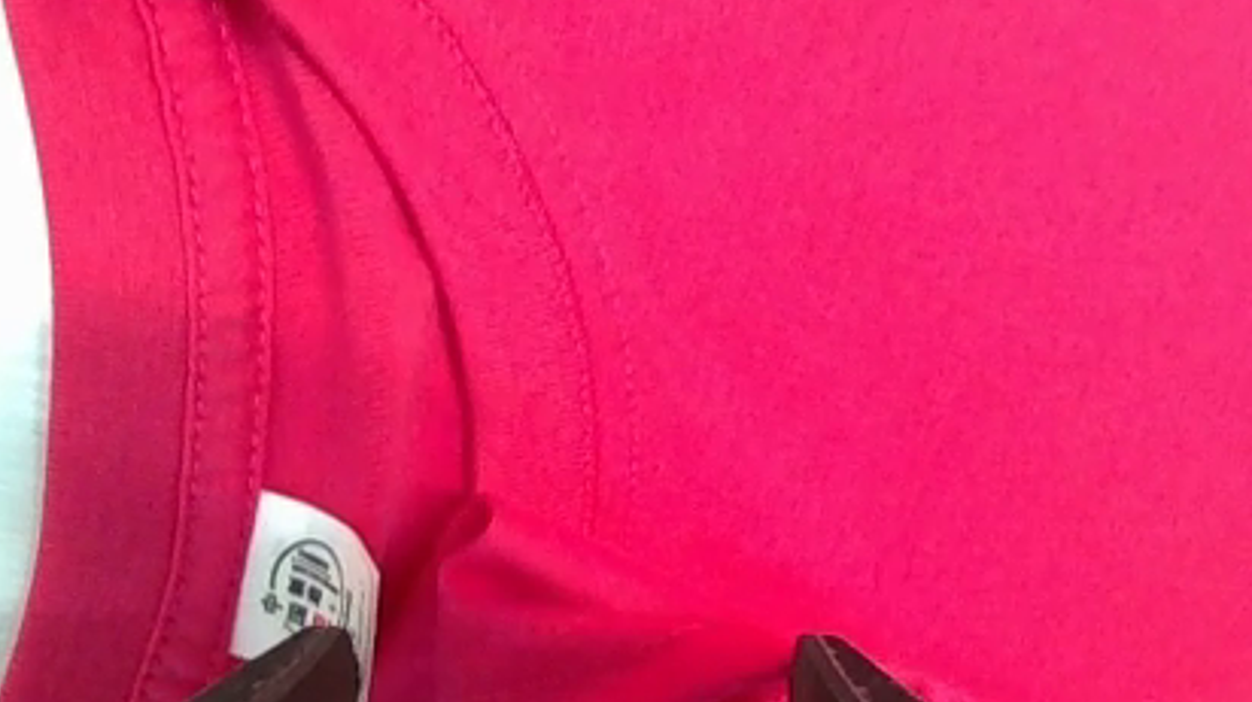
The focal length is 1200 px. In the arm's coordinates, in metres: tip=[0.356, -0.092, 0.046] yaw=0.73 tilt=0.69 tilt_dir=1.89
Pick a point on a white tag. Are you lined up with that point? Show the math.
White tag: pixel (305, 591)
Where the gripper would land, going straight down: (516, 595)
Error right in the image ≈ -0.029 m
Error up in the image ≈ 0.002 m
Image right, in the arm's axes = (cos(yaw), sin(yaw)) = (cos(0.73), sin(0.73)) = (0.745, 0.667)
Image up, in the arm's axes = (-sin(yaw), cos(yaw)) = (-0.667, 0.745)
Move = error right × image right + error up × image up = -0.029 × (0.745, 0.667) + 0.002 × (-0.667, 0.745) = (-0.023, -0.018) m
New position = tip + move = (0.356, -0.092) + (-0.023, -0.018) = (0.333, -0.110) m
Distance to move = √((-0.023)² + (-0.018)²) = 0.029 m
Lined up (within 0.02 m)? 0.029 ≥ 0.02, so no
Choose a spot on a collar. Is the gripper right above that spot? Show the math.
Collar: pixel (177, 241)
Where the gripper would land, going straight down: (516, 595)
Error right in the image ≈ -0.042 m
Error up in the image ≈ 0.050 m
Image right, in the arm's axes = (cos(yaw), sin(yaw)) = (cos(0.73), sin(0.73)) = (0.745, 0.667)
Image up, in the arm's axes = (-sin(yaw), cos(yaw)) = (-0.667, 0.745)
Move = error right × image right + error up × image up = -0.042 × (0.745, 0.667) + 0.050 × (-0.667, 0.745) = (-0.065, 0.009) m
New position = tip + move = (0.356, -0.092) + (-0.065, 0.009) = (0.291, -0.083) m
Distance to move = √((-0.065)² + 0.009²) = 0.066 m
Lined up (within 0.02 m)? 0.066 ≥ 0.02, so no
